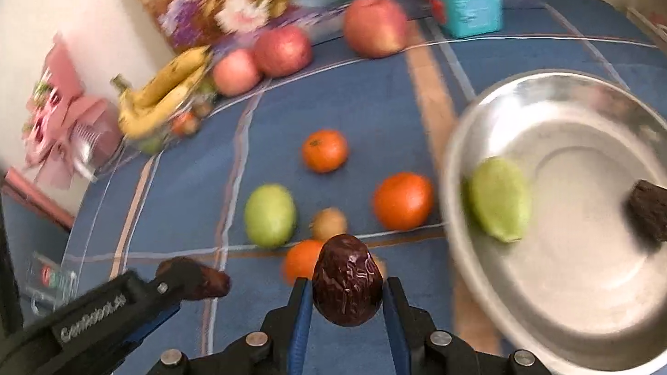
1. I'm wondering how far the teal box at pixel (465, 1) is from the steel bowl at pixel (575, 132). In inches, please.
7.3in or so.
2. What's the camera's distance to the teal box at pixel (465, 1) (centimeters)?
The teal box at pixel (465, 1) sits about 22.5cm away.
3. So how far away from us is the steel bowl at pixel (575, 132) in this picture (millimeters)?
Approximately 171mm.
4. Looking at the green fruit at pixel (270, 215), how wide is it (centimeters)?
About 4.1cm, judging by the image.
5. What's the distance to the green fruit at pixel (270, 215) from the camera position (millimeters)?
204mm.
